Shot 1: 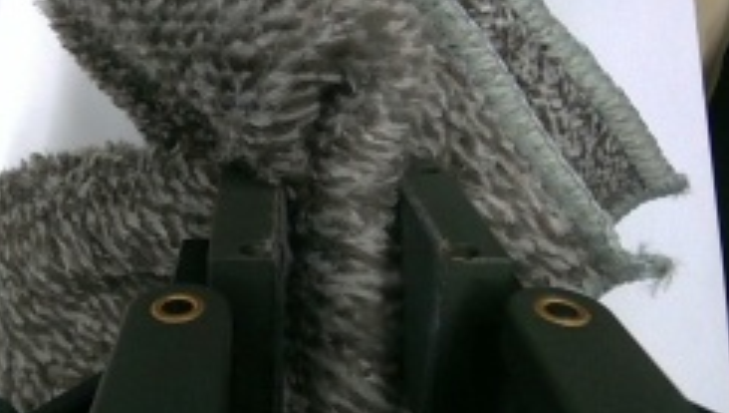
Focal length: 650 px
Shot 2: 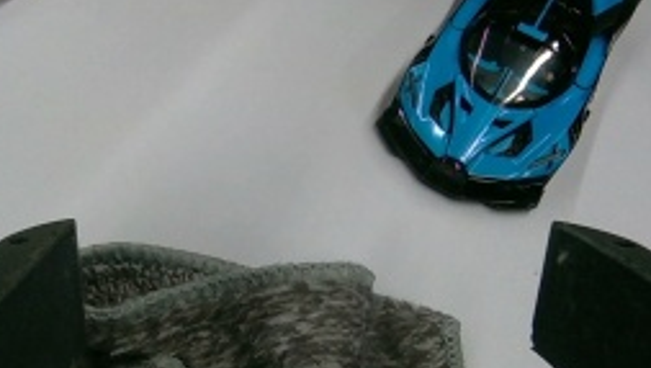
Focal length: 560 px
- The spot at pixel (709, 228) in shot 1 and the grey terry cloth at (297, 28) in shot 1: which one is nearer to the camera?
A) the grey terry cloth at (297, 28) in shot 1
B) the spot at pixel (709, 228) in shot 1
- A
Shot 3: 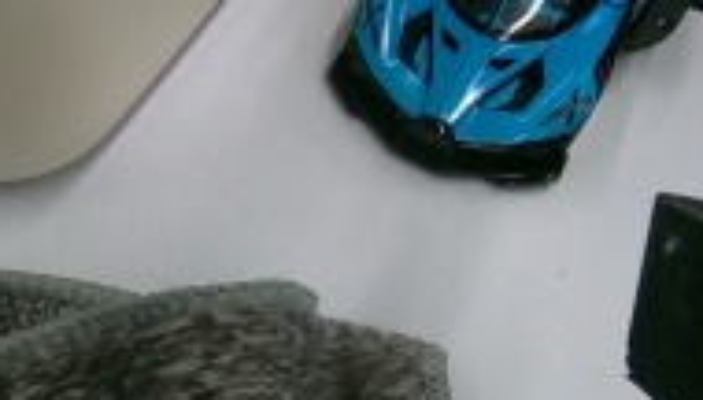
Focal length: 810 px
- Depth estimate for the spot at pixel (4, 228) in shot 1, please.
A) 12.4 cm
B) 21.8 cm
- A
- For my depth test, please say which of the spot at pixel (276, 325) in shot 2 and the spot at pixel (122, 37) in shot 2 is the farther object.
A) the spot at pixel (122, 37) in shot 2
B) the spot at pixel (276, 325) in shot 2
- A
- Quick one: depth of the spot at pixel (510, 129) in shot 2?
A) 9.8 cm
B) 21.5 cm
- B
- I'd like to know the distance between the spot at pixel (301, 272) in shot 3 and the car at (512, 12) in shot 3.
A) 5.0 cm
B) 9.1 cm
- B
